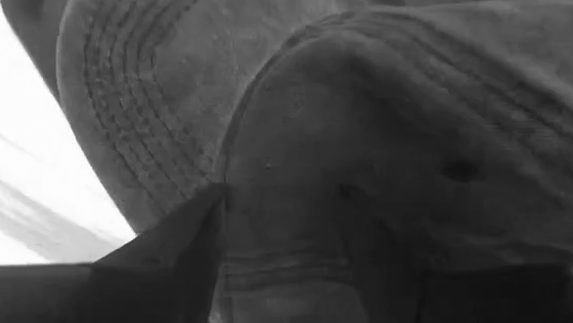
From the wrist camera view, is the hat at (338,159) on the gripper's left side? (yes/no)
no
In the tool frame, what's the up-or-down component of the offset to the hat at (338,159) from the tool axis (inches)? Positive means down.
-0.3
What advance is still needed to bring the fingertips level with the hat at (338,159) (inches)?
0.5
